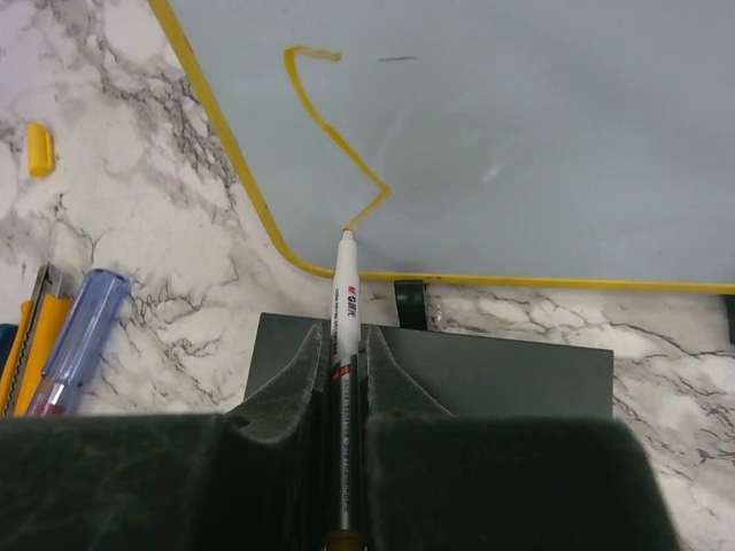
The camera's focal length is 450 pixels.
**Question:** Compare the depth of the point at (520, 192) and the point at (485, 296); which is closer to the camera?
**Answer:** Of the point at (520, 192) and the point at (485, 296), the one in front from the camera's view is the point at (520, 192).

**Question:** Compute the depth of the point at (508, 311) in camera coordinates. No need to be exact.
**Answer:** The distance from the camera to the point at (508, 311) is 216 mm.

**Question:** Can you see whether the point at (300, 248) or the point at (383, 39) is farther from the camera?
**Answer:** Of the point at (300, 248) and the point at (383, 39), the more remote from the camera is the point at (300, 248).

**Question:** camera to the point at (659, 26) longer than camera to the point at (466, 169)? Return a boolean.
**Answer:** false

